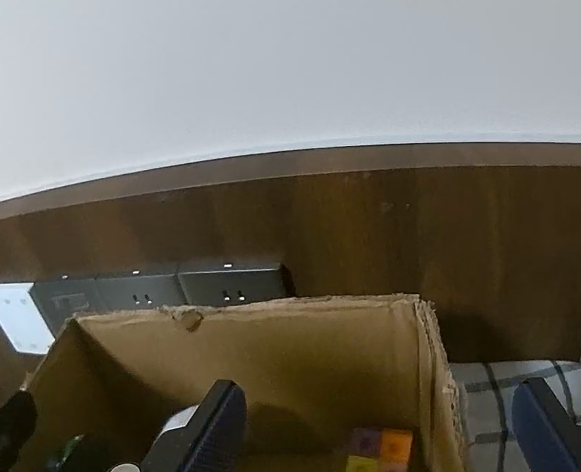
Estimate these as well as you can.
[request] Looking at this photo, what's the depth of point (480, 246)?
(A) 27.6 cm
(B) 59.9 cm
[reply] A
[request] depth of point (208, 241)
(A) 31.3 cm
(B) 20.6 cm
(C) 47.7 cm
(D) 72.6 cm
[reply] A
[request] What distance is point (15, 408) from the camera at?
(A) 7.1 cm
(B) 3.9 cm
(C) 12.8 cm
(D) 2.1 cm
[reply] C
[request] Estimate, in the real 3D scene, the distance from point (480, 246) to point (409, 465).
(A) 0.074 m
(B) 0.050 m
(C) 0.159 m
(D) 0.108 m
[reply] C
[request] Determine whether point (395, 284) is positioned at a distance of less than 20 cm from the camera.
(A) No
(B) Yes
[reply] A
